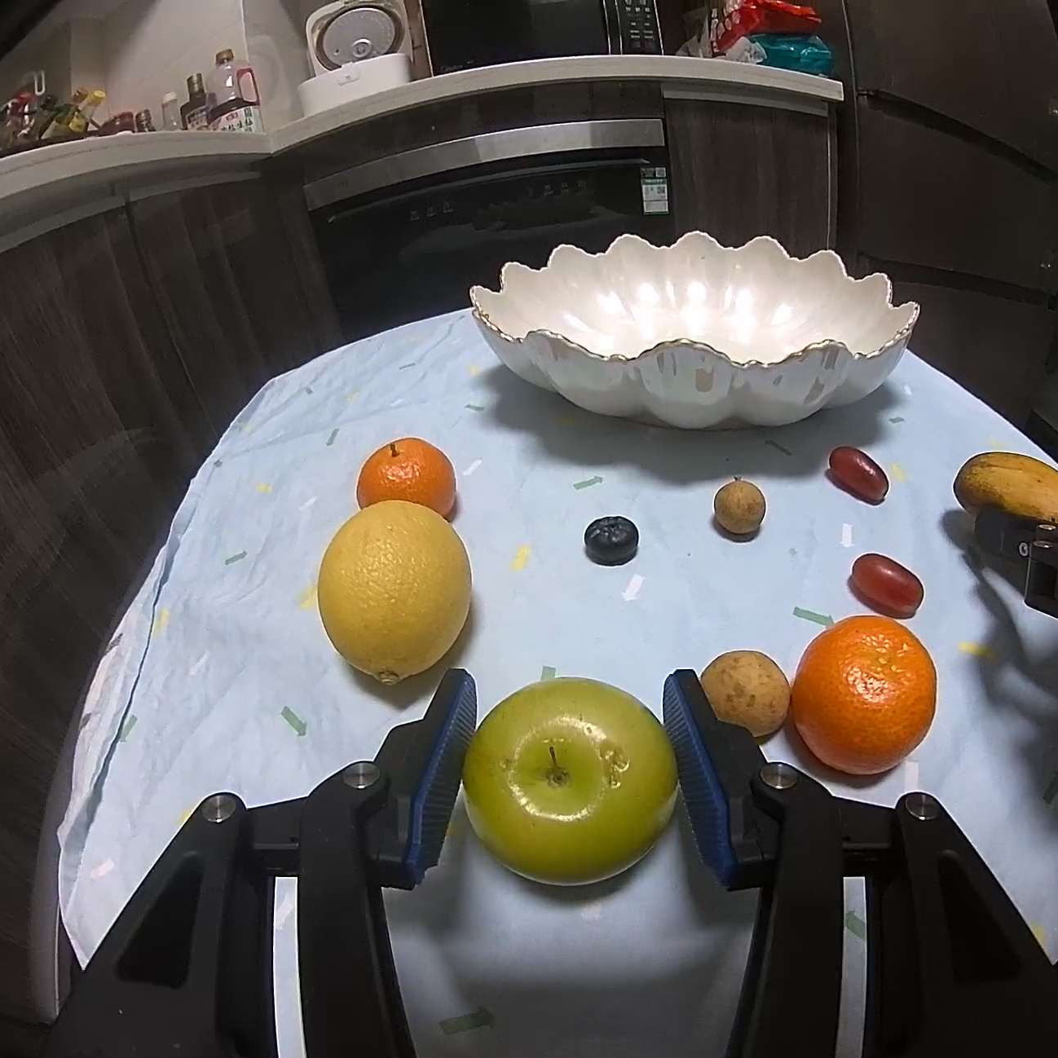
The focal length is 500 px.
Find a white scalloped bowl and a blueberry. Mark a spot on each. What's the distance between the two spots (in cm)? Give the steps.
White scalloped bowl: at (694, 387), depth ≈ 20.1 cm
Blueberry: at (612, 540), depth ≈ 19.3 cm
Gap in the image plane ≈ 7.5 cm
Depth gap = 20.1 − 19.3 = 0.8 cm
Distance = √(gap in the image plane² + depth gap²) = √(7.5² + 0.8²) = 7.5 cm
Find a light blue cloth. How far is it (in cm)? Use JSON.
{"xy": [248, 652], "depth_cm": 17.8}
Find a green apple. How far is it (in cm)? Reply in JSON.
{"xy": [570, 778], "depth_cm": 9.0}
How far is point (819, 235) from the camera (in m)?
0.715
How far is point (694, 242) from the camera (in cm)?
37.2
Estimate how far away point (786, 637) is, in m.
0.160
